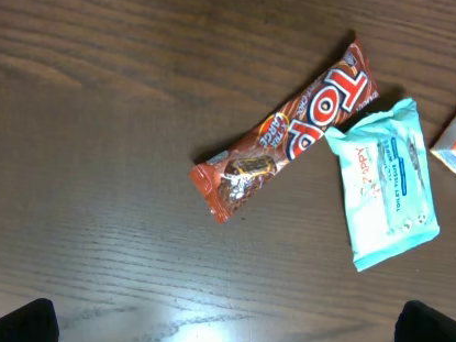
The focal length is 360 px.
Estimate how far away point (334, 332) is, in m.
0.34
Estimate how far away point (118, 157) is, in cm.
29.5
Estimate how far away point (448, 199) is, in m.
0.33
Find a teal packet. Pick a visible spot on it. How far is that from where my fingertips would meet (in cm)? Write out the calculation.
Where the fingertips would meet: at (221, 320), depth ≈ 9.5 cm
Teal packet: at (379, 150), depth ≈ 27.9 cm
Forward = object depth - fingertip depth = 27.9 - 9.5 = 18.4 cm
Right of the fingertips ≈ 12.2 cm
Down from the fingertips ≈ -6.8 cm
Distance = √(forward² + right² + down²) = √(18.4² + 12.2² + (-6.8)²) = 23.1 cm
